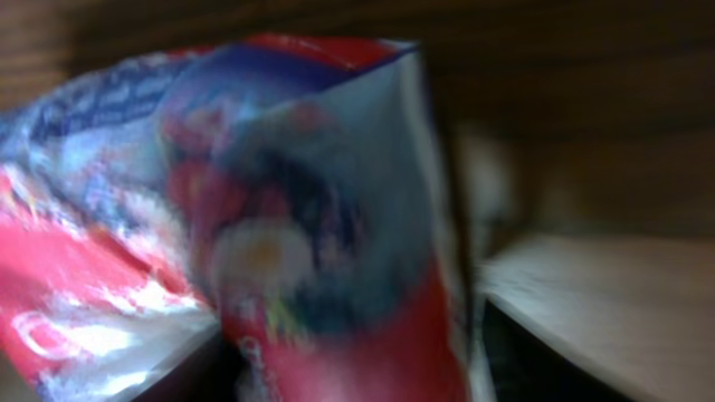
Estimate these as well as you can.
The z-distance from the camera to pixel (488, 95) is 8.5cm.
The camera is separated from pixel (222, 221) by 6.9cm.
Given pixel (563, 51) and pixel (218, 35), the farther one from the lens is pixel (218, 35).
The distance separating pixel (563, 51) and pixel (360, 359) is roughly 7.6cm.
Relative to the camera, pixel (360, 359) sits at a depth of 7.0cm.
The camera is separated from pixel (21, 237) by 9.2cm.
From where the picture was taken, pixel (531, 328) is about 10.9cm away.
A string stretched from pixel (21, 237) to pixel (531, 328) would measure 14.3cm.
